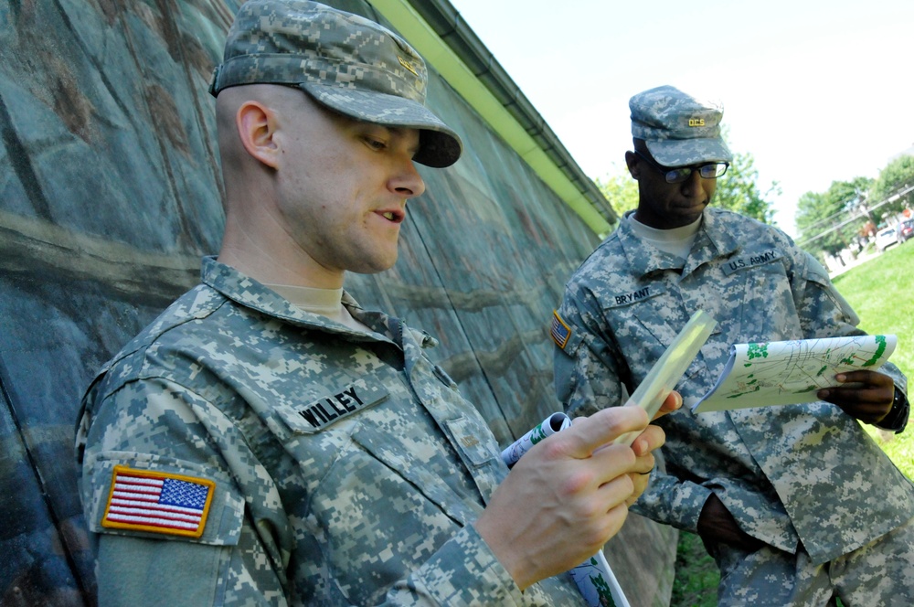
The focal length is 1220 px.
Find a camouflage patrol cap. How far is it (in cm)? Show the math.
Pixel: (678, 127)
Edge pixels: (629, 101), (732, 155)
Size in pixels = √((732 − 629)² + (155 − 101)²) = 116 px
Actual size ≈ 19.0 cm
Distance = focal length × actual size / size in pixels = 1220 × 19.0 / 116 = 199.8 cm
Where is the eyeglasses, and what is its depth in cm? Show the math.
Pixel: (687, 170)
Edge pixels: (634, 152), (726, 172)
Size in pixels = √((726 − 634)² + (172 − 152)²) = 94 px
Actual size ≈ 14.9 cm
Distance = focal length × actual size / size in pixels = 1220 × 14.9 / 94 = 193.4 cm
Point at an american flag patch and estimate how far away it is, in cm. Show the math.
Pixel: (158, 502)
Edge pixels: (108, 499), (208, 505)
Size in pixels = √((208 − 108)² + (505 − 499)²) = 100 px
Actual size ≈ 8.4 cm
Distance = focal length × actual size / size in pixels = 1220 × 8.4 / 100 = 102.5 cm
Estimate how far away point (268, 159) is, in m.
1.22
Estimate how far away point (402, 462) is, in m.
1.14
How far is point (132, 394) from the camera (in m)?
1.07
